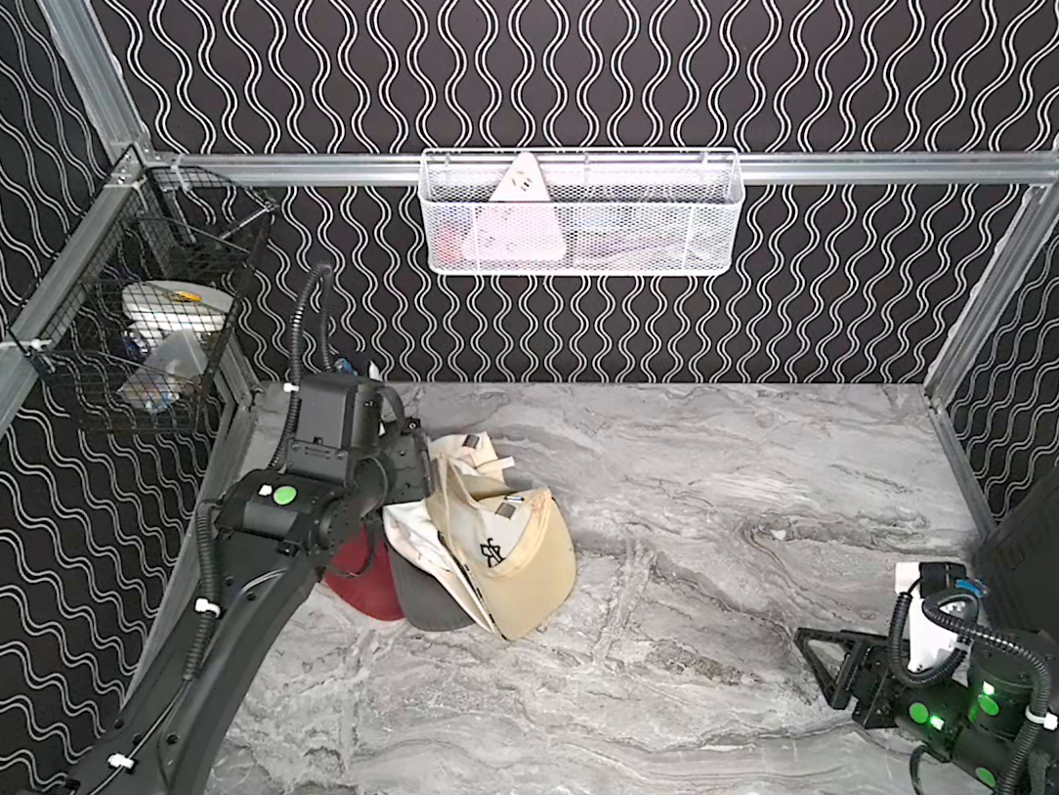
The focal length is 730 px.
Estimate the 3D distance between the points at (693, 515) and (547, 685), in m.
0.336
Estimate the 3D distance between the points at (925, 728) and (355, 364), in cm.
57.1
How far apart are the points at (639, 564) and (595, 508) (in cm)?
11.2
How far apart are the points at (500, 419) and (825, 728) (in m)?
0.652
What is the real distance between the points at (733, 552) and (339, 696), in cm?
56.0
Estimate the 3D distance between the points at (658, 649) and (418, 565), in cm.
32.6
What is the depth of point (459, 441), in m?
1.002
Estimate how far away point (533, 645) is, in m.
0.939
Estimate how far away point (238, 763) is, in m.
0.852
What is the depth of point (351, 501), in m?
0.551
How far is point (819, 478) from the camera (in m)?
1.110
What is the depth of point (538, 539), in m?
0.957
